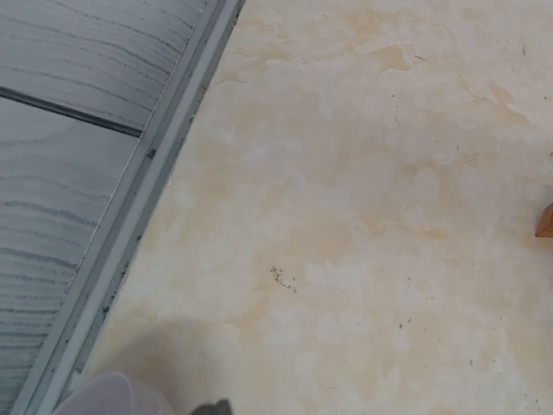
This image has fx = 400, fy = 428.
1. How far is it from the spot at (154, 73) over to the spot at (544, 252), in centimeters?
39.2 cm
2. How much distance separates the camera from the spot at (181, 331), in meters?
0.336 m
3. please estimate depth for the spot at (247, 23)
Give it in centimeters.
40.7 cm
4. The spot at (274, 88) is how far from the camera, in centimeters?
38.0 cm
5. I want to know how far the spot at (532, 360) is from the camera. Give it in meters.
0.267 m
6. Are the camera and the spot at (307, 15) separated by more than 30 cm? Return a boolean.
True
